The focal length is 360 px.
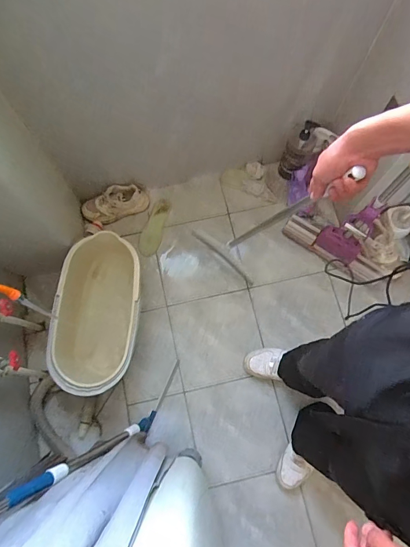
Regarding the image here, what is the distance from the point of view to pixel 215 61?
3.414ft

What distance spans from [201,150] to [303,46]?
0.437m

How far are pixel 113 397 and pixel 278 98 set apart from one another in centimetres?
112.4

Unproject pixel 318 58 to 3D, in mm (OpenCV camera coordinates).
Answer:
(336, -635, 1066)

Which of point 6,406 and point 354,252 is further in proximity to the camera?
point 354,252

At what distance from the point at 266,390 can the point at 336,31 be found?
1.075 meters

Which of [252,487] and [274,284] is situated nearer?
[252,487]

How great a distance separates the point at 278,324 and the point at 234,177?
571 mm

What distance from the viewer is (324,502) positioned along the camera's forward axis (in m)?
1.093

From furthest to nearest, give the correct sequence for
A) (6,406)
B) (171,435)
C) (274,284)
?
(274,284)
(171,435)
(6,406)

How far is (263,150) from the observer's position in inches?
52.98

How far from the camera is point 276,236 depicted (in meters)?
1.322

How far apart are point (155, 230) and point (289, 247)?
495 mm

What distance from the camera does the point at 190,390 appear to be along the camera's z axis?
1210 mm

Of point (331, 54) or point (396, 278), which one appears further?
point (396, 278)

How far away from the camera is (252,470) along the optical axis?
1.130 metres

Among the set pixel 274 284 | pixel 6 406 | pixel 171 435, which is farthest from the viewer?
pixel 274 284

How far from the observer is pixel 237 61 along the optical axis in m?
1.053

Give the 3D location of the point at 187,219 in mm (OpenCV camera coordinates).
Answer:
(-63, -198, 1338)

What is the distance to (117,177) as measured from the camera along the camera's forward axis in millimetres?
1261

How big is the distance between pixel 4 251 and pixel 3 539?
835 millimetres

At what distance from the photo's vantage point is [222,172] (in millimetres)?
1378

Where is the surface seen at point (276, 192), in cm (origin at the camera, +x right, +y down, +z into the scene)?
(27.1, -30.6, 137.0)
